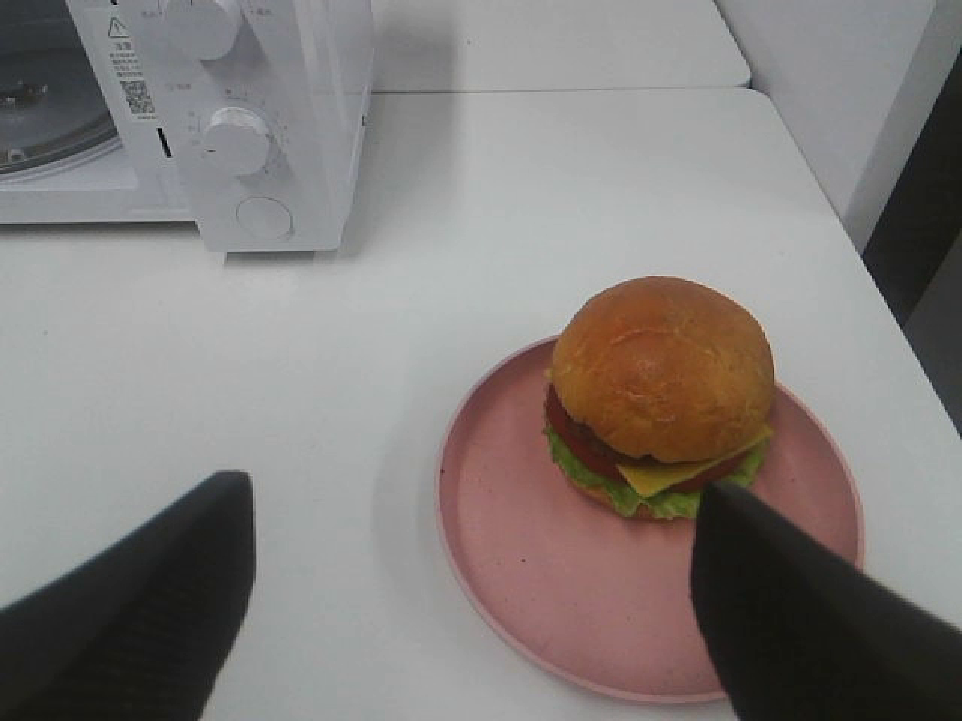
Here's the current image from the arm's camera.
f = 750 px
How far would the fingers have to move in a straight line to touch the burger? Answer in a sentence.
The burger is located 9.0 inches from the end effector's fingertips.
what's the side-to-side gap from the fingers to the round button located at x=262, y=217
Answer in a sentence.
Centering the tool tip on the round button located at x=262, y=217 calls for a sideways translation of 5.2 inches to the left.
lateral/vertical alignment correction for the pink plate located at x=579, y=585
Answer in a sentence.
The alignment correction needed for the pink plate in the tool frame is 2.0 inches to the right and 6.5 inches down.
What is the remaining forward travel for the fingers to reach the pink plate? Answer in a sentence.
For the fingertips to be even with the pink plate, the arm must advance 7.3 inches.
